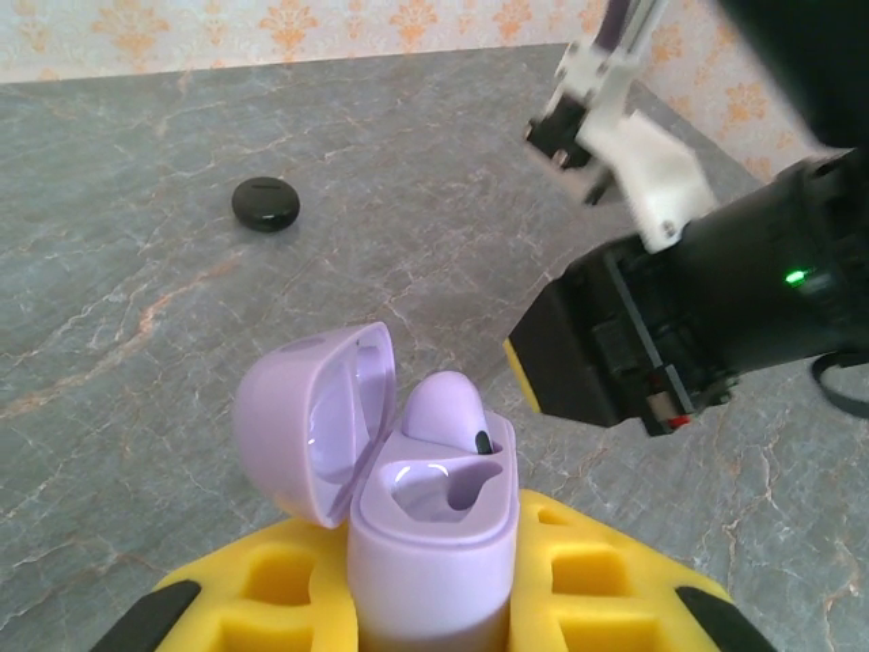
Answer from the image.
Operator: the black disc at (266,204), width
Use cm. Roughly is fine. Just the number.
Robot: 5
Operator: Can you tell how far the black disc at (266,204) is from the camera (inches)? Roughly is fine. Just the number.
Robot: 15
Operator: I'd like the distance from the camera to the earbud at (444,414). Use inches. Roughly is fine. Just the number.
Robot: 3
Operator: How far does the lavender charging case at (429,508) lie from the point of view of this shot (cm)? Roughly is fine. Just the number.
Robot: 7
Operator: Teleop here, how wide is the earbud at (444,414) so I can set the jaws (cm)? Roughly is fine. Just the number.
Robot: 1
